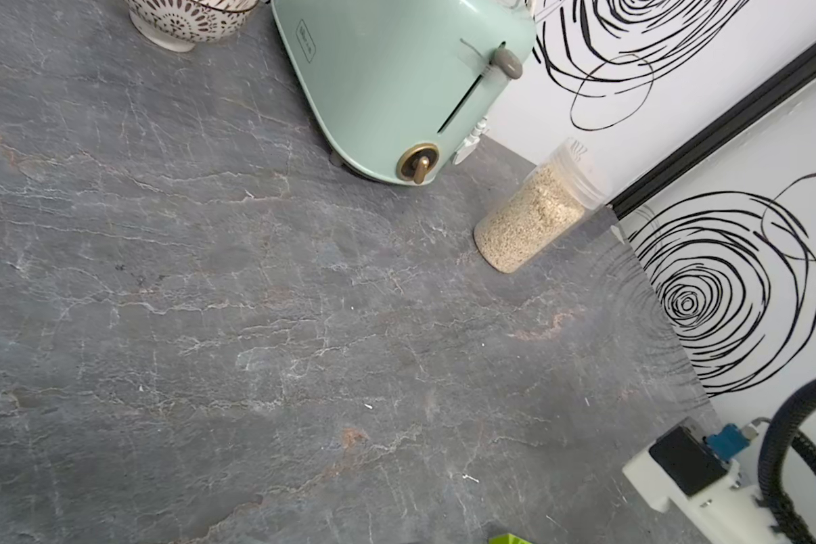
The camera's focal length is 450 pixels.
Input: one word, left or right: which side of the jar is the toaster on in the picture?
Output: left
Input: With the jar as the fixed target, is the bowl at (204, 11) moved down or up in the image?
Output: down
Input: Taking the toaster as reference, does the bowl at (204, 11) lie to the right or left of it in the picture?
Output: left
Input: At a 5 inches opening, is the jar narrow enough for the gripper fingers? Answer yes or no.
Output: Yes.
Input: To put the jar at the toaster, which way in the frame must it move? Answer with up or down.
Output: up
